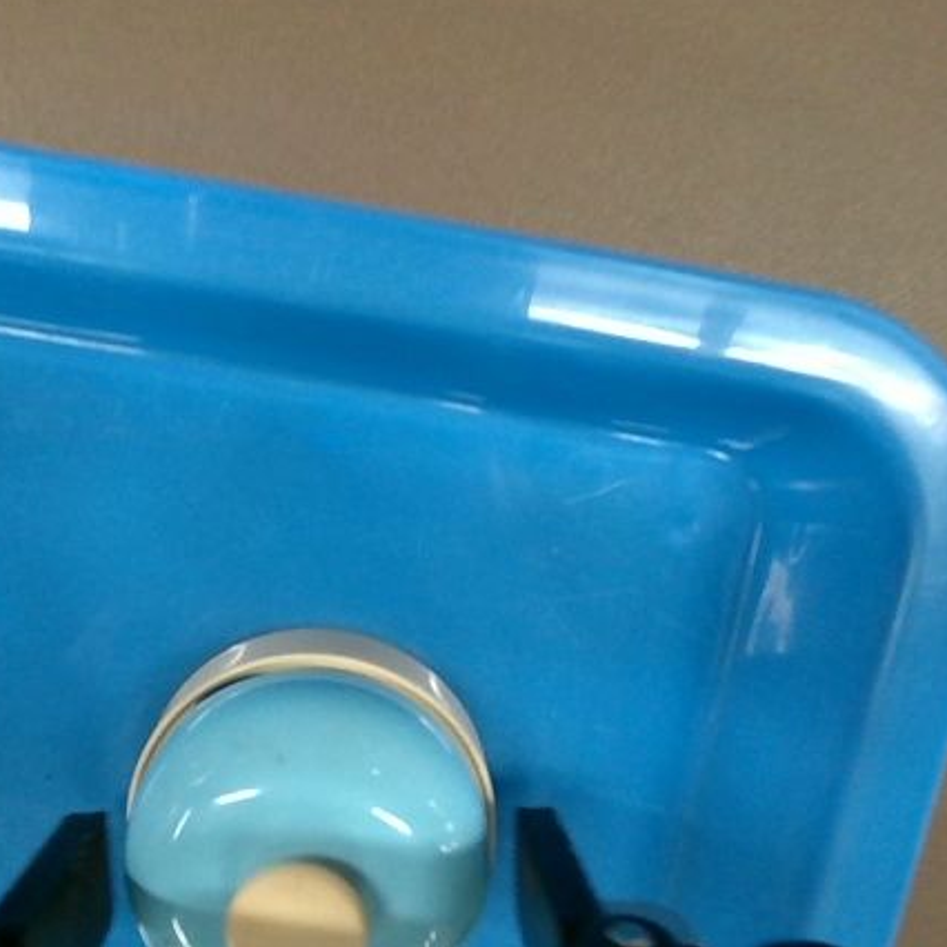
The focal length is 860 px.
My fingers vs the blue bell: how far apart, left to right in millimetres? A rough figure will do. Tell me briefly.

Just about 3 millimetres to the right.

